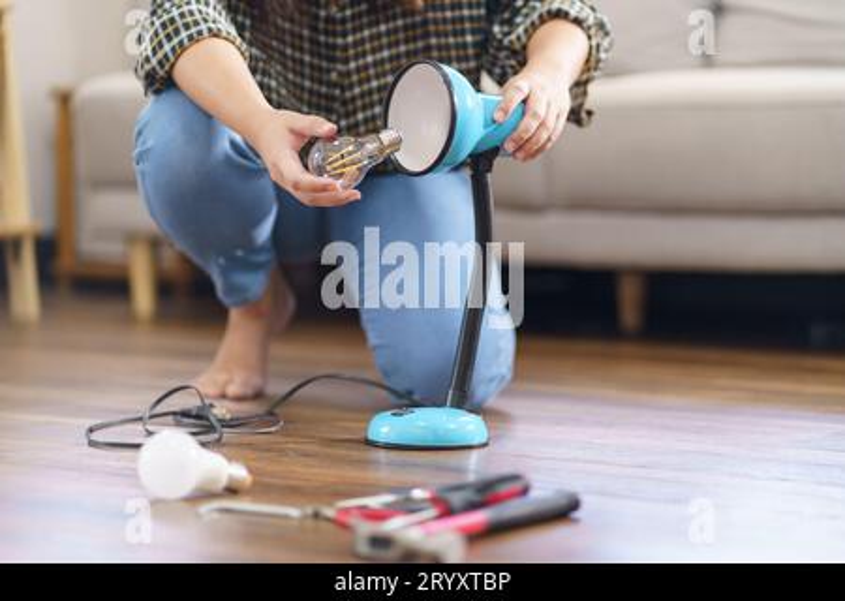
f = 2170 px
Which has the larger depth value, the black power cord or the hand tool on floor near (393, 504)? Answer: The black power cord
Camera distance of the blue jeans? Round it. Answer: Roughly 2.3 meters
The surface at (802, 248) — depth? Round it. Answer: Roughly 2.6 meters
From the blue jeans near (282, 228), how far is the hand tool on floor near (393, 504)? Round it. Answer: Roughly 0.7 meters
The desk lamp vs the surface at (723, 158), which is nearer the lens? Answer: The desk lamp
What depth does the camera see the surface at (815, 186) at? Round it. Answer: Roughly 2.6 meters
